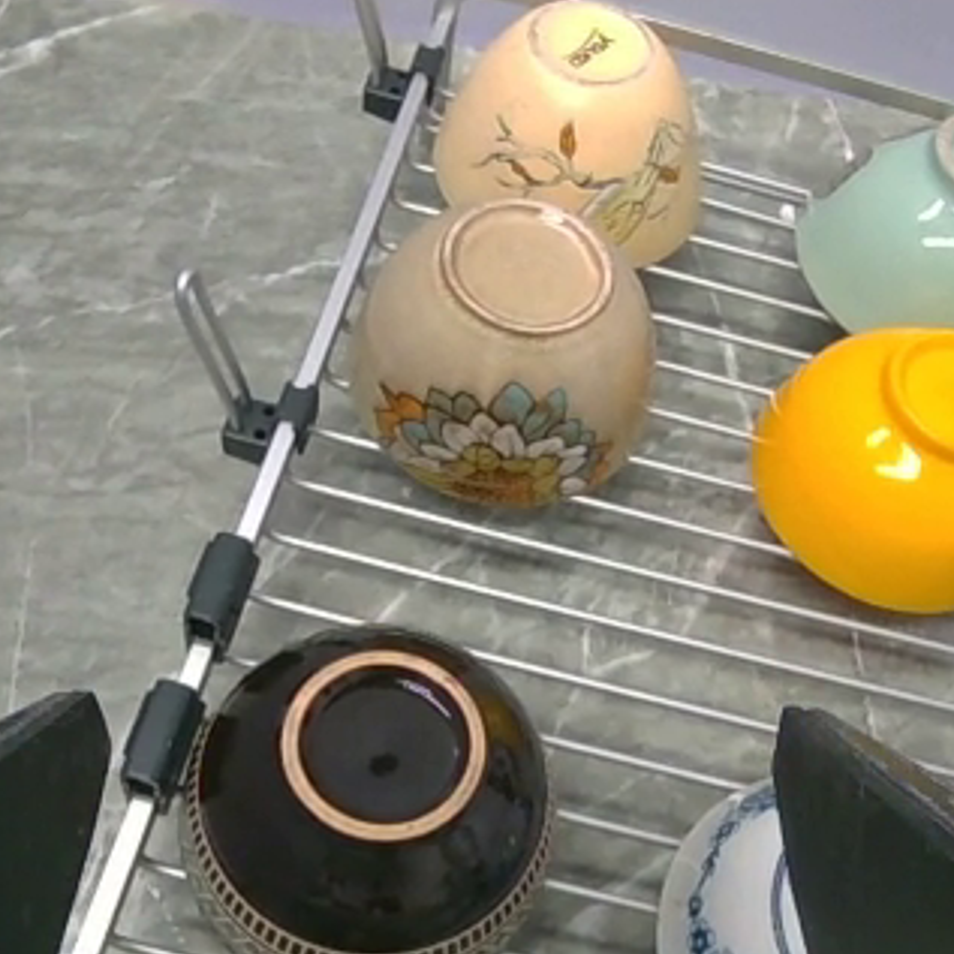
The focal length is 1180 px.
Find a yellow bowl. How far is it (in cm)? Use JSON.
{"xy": [904, 452], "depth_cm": 39.3}
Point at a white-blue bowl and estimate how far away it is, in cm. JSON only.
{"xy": [732, 949], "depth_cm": 32.2}
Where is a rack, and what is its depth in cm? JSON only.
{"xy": [651, 624], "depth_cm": 45.6}
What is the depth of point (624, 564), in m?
0.464
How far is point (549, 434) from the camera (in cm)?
39.5
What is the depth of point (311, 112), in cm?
56.1
